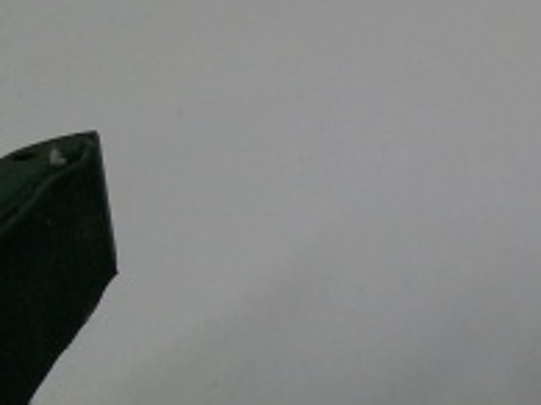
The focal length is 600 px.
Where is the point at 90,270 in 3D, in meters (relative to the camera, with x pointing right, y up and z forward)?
(-0.025, -0.009, 0.092)

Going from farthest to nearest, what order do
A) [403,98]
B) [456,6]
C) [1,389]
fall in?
[456,6] > [403,98] > [1,389]

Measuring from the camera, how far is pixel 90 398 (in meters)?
0.176

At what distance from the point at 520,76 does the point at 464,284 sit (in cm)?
10.9

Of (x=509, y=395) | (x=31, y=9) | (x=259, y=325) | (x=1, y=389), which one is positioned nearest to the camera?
(x=1, y=389)

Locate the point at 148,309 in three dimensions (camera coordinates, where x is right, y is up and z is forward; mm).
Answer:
(-35, -32, 192)

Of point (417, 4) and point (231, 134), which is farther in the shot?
point (417, 4)

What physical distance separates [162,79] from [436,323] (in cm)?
17.6

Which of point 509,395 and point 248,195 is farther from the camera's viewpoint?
point 248,195

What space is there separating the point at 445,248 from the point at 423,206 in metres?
0.019

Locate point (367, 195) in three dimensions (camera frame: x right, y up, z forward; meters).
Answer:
(0.034, 0.003, 0.207)

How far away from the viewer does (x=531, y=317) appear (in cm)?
16.1

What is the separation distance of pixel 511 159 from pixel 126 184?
0.142 meters

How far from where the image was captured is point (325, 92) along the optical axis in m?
0.253

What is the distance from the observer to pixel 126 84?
286 mm

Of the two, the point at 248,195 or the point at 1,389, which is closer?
the point at 1,389

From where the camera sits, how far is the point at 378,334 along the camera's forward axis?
16.9 cm

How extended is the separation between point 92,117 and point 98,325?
0.111 metres

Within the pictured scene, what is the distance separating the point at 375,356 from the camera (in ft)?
0.538

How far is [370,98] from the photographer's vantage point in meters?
0.244

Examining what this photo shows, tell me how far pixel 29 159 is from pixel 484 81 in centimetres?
19.5

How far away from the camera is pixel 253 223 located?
20.8 centimetres

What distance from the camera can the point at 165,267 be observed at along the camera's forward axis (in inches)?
7.97
